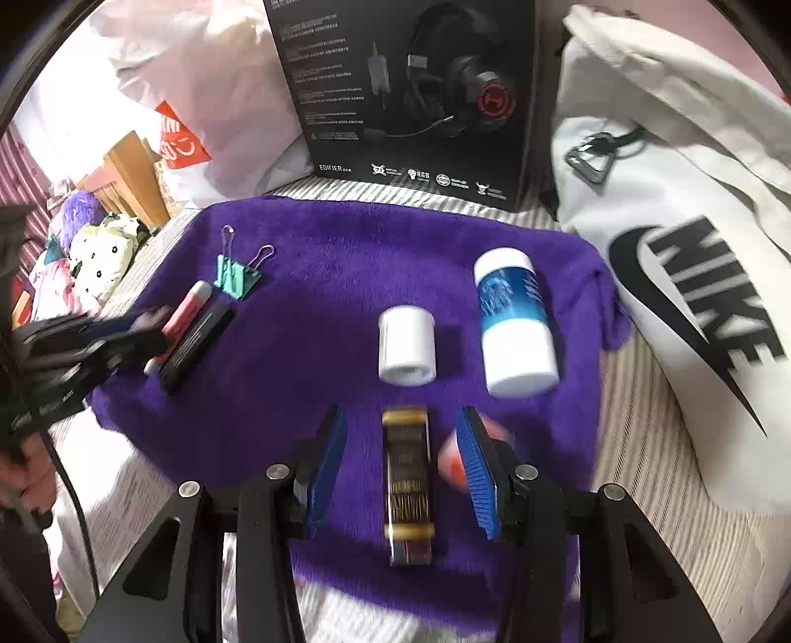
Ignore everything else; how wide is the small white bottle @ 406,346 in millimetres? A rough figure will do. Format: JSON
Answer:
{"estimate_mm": 28}
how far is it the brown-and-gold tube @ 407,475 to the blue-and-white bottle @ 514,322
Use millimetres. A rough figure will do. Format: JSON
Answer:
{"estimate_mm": 87}
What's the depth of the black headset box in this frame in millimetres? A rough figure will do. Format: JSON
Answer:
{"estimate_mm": 169}
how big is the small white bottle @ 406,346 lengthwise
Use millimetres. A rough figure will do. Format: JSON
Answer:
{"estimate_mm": 43}
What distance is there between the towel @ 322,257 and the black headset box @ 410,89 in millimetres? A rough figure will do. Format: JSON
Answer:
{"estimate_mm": 148}
